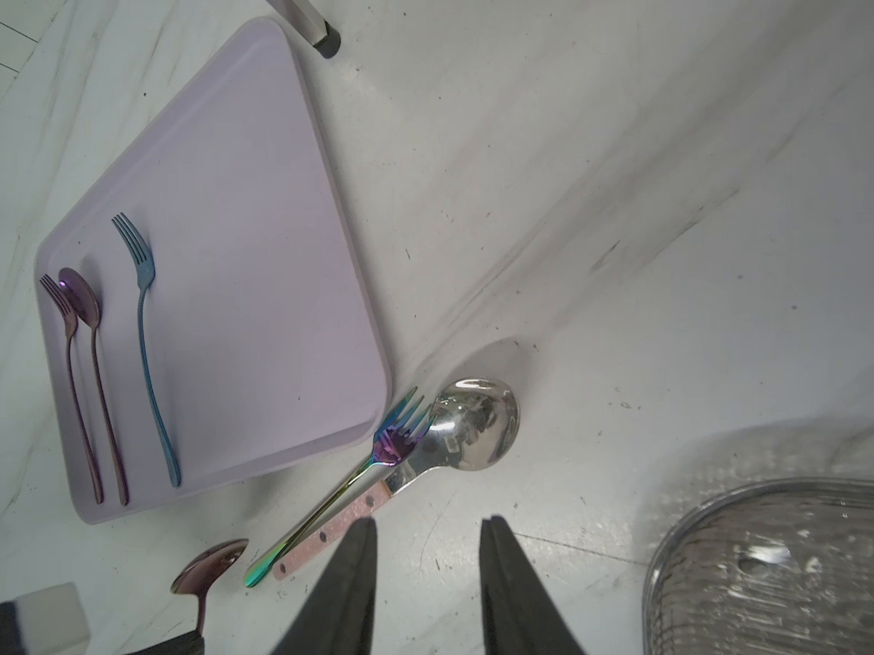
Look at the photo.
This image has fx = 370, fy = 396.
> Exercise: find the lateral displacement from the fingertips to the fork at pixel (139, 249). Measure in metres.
It's 0.254 m left.
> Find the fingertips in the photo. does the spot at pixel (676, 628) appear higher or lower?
The spot at pixel (676, 628) is lower in the photo.
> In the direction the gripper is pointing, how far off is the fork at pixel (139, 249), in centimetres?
24.5 cm in the pointing direction.
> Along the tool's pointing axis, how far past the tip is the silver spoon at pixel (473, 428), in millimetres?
Around 73 mm forward.
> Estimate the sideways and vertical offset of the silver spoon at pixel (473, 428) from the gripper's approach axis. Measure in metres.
Go 0.019 m right and 0.029 m down.
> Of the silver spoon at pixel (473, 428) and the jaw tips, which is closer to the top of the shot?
The silver spoon at pixel (473, 428) is closer to the top edge than the jaw tips.
